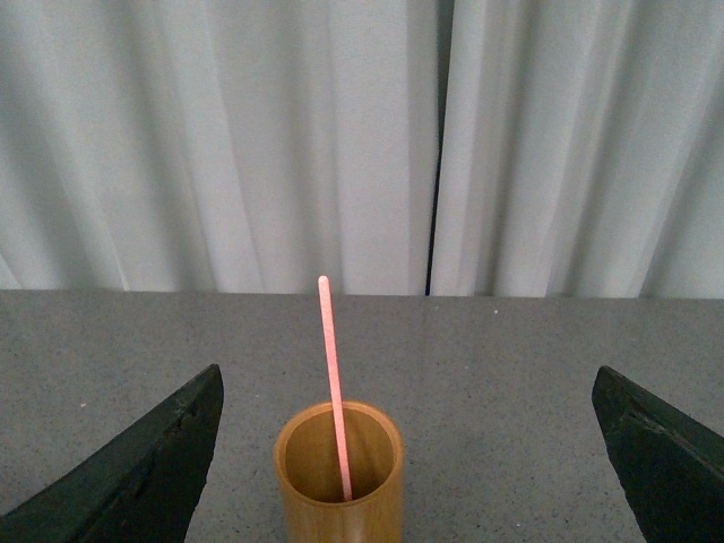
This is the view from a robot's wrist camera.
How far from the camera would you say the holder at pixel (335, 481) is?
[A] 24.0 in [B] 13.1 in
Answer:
B
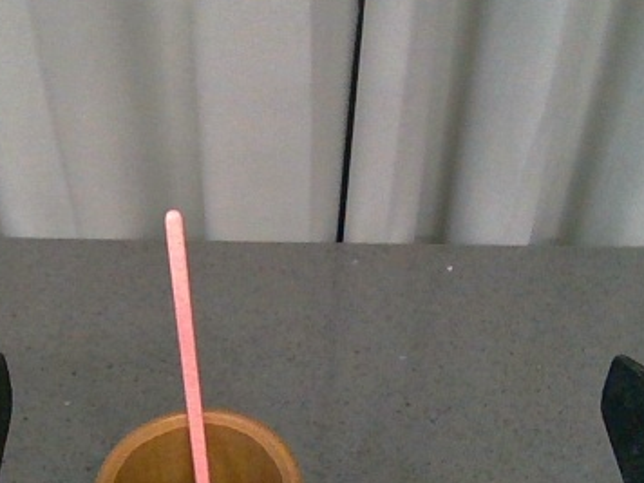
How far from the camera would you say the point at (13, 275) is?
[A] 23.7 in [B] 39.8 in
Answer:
A
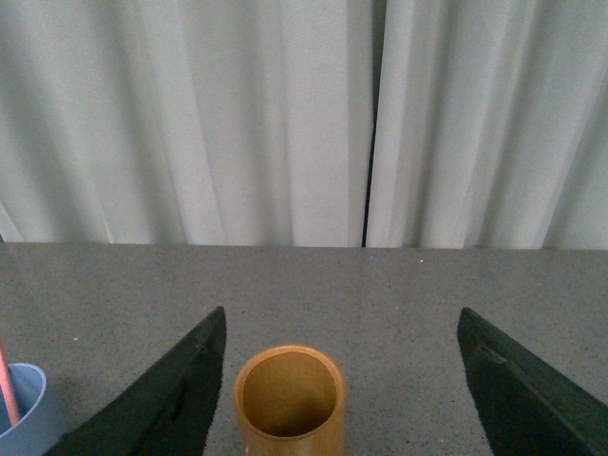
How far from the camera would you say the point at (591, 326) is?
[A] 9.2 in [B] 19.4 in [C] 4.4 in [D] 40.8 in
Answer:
B
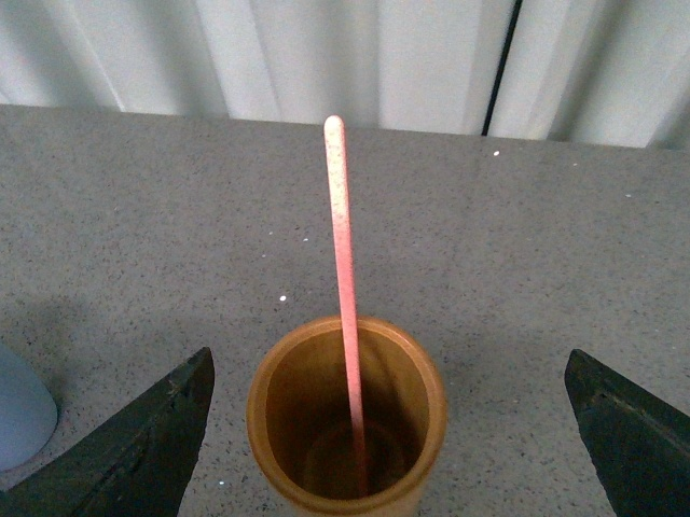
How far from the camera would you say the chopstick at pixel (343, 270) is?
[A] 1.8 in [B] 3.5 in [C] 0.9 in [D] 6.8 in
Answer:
D
